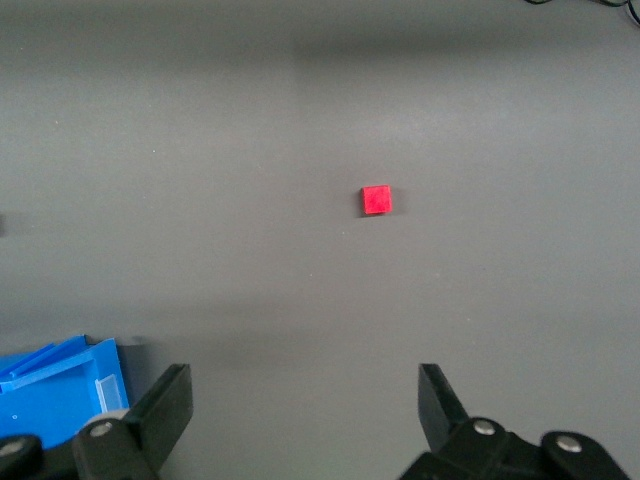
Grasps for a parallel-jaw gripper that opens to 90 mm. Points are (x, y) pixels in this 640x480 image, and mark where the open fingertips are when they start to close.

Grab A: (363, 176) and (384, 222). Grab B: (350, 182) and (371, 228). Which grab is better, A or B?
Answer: A

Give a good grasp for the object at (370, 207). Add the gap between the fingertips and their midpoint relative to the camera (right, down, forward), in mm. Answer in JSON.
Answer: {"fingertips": [[356, 200], [395, 197]], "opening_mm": 56, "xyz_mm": [77, -61, 562]}

